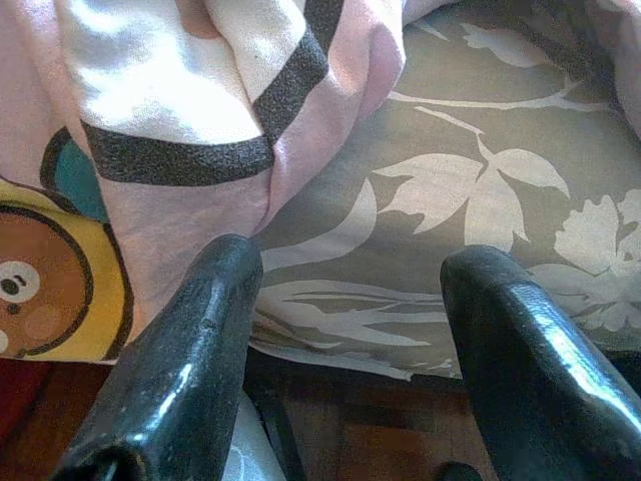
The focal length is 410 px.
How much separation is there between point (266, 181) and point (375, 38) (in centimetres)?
5.1

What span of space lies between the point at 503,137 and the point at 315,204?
0.086 meters

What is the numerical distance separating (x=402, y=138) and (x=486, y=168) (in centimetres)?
4.0

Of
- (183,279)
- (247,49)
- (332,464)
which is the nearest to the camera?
(183,279)

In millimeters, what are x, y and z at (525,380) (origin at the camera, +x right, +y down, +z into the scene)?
(33, 22, 63)

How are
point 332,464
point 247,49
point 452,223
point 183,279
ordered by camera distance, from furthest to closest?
point 332,464, point 452,223, point 247,49, point 183,279

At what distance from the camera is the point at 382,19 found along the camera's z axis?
11.2 cm

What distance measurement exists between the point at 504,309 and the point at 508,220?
12.2 centimetres

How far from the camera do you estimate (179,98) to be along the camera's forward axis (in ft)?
0.310

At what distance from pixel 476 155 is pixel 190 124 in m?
0.123

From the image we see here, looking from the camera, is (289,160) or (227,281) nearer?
(227,281)

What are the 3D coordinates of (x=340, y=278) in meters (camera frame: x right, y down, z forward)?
(0.011, 0.019, 0.201)

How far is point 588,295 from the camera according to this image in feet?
0.666

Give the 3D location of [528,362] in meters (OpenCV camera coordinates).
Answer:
(0.033, 0.019, 0.062)

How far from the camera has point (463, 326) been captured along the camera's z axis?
0.090 m

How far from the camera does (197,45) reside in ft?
0.320

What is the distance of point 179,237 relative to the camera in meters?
0.107

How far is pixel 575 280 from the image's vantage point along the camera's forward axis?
195mm

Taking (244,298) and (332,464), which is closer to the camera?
(244,298)

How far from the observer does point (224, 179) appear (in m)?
0.104

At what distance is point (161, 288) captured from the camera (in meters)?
0.117

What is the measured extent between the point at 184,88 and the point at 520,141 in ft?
0.465

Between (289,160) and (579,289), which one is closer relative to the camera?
(289,160)
